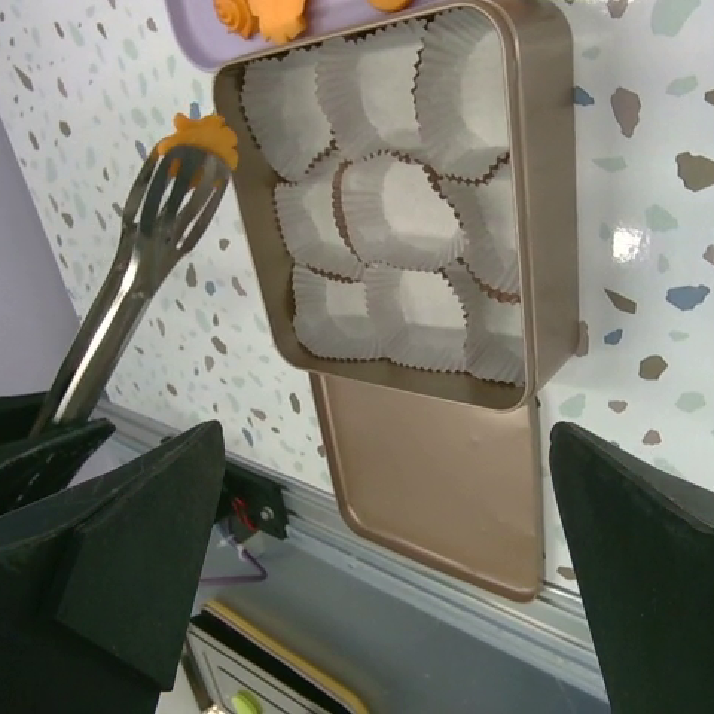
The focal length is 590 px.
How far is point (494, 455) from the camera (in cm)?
38.6
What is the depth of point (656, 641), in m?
0.090
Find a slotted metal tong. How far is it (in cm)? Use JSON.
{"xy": [176, 194], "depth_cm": 30.3}
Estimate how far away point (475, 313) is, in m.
0.317
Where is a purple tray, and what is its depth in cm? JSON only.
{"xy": [206, 40], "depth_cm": 38.3}
